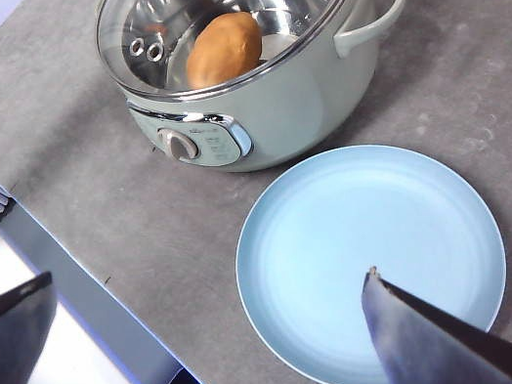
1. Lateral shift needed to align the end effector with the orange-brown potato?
0.016 meters to the right
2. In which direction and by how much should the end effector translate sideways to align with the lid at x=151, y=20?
0.059 meters to the left
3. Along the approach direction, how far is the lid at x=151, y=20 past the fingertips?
0.372 meters
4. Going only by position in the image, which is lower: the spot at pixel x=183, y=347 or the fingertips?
the spot at pixel x=183, y=347
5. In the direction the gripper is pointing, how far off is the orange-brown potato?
0.300 meters
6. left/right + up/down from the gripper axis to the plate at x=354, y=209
0.126 meters to the right / 0.076 meters down
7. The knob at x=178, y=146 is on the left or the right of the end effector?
left
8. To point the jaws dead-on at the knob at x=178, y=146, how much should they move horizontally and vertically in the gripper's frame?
0.028 meters to the left / 0.024 meters down
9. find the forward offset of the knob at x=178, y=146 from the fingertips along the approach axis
0.264 meters
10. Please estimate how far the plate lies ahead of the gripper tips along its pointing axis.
0.240 meters
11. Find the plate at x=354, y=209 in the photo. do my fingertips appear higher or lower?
lower
